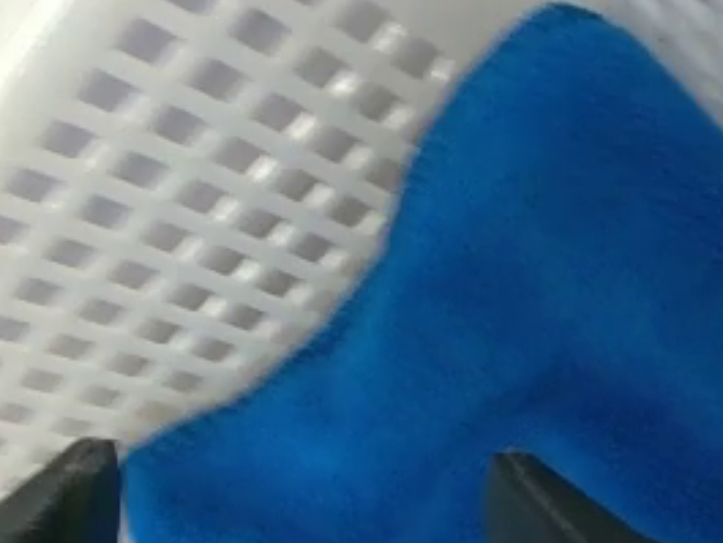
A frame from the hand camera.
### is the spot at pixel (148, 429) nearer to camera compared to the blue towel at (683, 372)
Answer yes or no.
No

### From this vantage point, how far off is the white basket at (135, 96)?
16.8 cm

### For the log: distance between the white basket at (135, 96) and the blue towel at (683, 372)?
9.2 cm

